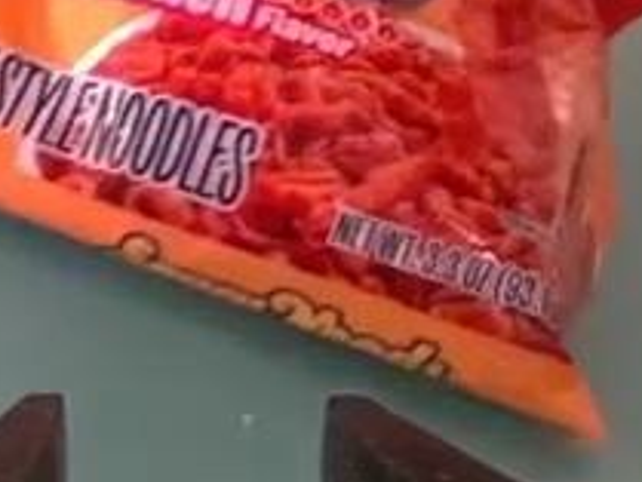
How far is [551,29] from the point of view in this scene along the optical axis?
18.7cm

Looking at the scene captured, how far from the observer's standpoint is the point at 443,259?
0.540 ft

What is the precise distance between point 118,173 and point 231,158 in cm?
1.8

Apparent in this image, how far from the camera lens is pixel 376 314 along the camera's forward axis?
162 millimetres

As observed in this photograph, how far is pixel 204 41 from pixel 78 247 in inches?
1.65

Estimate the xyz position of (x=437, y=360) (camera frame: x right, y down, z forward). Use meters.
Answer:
(0.017, 0.019, 0.163)

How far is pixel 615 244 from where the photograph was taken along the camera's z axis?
21.6 centimetres

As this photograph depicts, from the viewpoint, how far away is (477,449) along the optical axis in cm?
17.2

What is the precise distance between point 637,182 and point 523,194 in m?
0.07

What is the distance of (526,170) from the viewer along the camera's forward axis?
0.574ft

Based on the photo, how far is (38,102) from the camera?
0.529 ft

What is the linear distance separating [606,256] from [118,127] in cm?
10.4

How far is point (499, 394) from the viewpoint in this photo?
165 millimetres

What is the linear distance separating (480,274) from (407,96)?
3.1cm

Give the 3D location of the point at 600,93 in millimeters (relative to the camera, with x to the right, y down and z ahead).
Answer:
(48, -26, 191)

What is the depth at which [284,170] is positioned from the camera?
16.2 cm

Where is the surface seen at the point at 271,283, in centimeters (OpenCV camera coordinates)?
(-0.8, 0.7, 15.9)

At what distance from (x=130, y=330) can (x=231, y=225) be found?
0.03m
